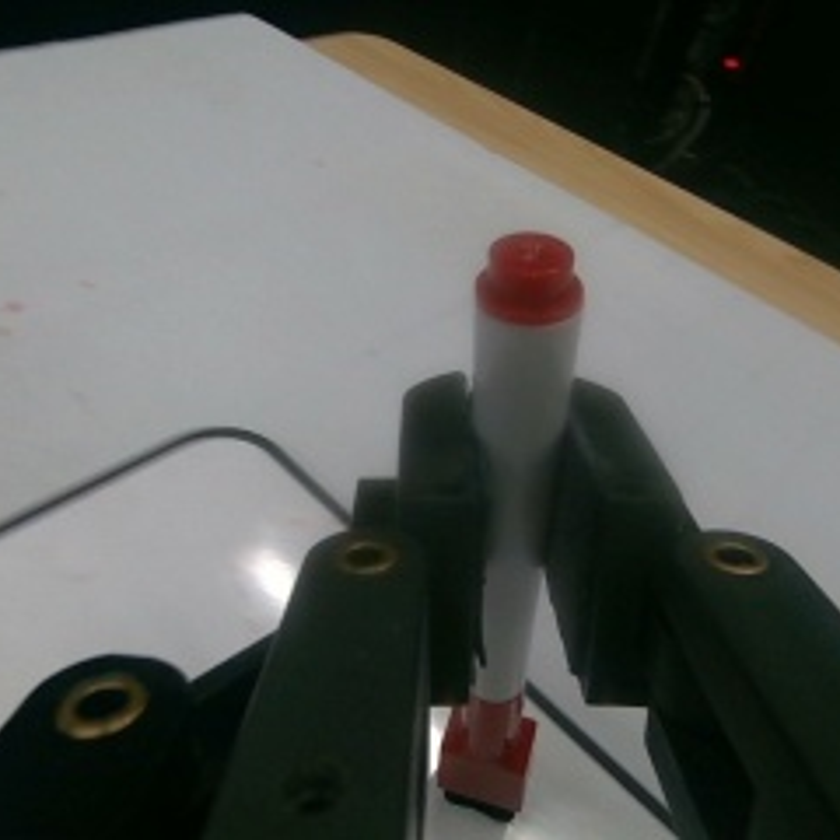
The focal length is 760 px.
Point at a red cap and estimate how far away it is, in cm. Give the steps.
Location: (533, 285)
Edge pixels: (530, 232), (530, 327)
Span in pixels = 327 - 232 = 95 px
True span ~ 1.0 cm
Distance = focal length * true span / span in pixels = 760 * 1.0 / 95 = 8.0 cm
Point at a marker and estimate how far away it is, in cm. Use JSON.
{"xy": [516, 474], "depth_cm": 9.1}
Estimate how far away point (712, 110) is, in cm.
174.1
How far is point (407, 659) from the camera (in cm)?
5.9
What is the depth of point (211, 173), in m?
0.316
